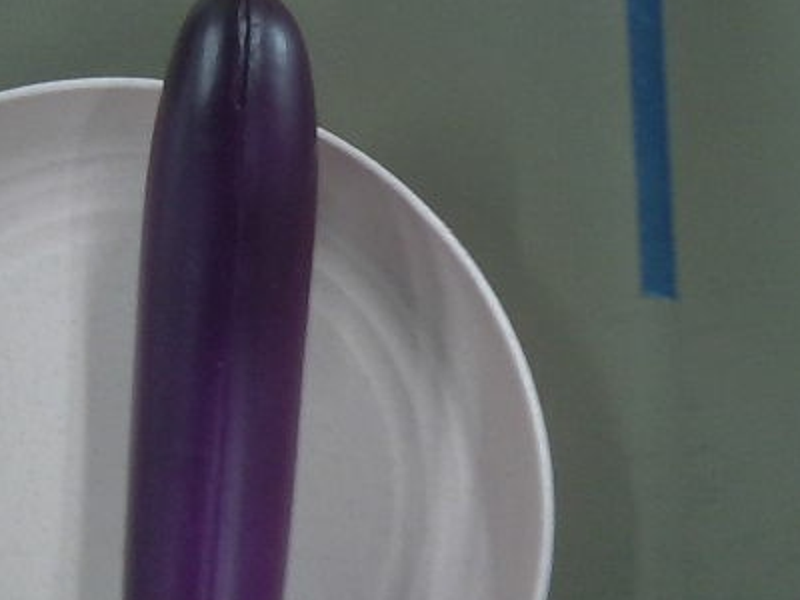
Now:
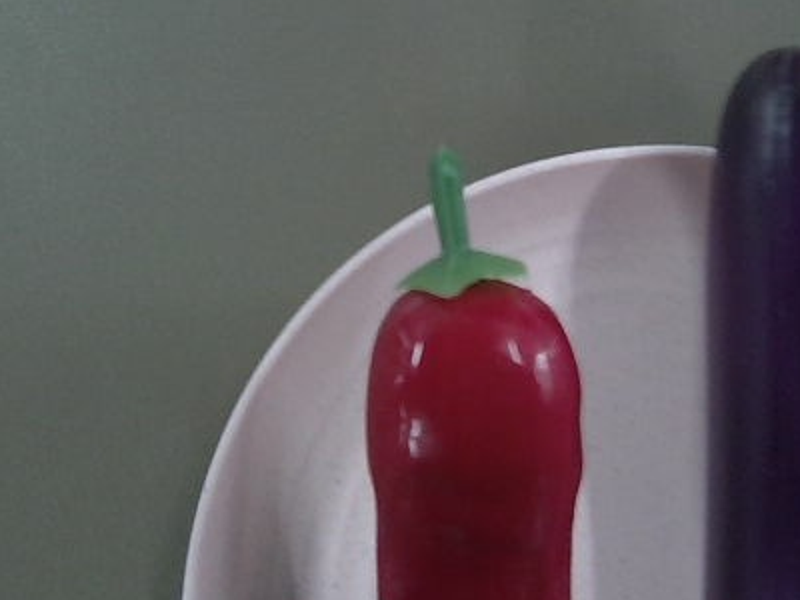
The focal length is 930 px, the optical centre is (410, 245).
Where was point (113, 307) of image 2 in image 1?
out of view
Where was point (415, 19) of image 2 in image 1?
out of view
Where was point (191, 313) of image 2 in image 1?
out of view
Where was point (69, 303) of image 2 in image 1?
out of view
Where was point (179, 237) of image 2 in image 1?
out of view
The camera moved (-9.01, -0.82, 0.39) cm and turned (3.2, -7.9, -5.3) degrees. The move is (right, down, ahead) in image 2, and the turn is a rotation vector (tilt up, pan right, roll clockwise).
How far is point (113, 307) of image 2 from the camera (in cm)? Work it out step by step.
Same point in image 1: out of view, so can't triangulate
Depth ~ 26.2 cm
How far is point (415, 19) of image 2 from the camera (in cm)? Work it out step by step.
Same point in image 1: out of view, so can't triangulate
Depth ~ 25.8 cm
